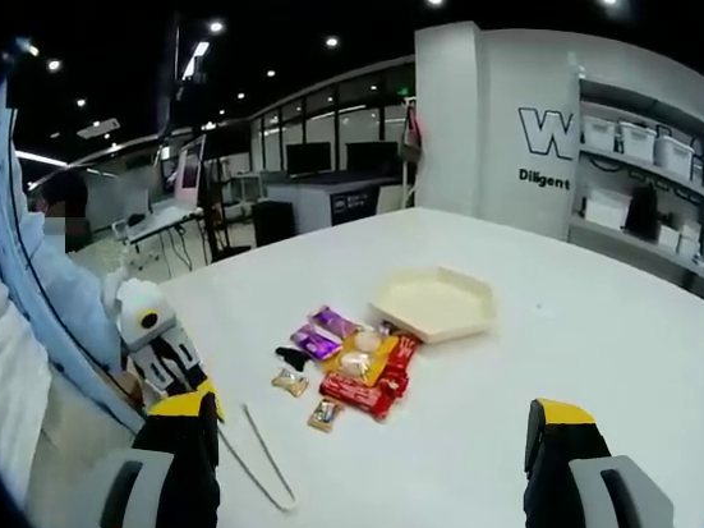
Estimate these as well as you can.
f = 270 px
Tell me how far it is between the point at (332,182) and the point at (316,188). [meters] approx 0.18 metres
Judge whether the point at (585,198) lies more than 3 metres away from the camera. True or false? false
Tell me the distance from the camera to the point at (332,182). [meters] The depth is 2.46 metres.
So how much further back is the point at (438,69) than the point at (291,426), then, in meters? That's about 1.88 metres.
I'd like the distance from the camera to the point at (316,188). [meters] It's about 2.40 metres away.
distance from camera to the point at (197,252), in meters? It's 3.15 metres away.
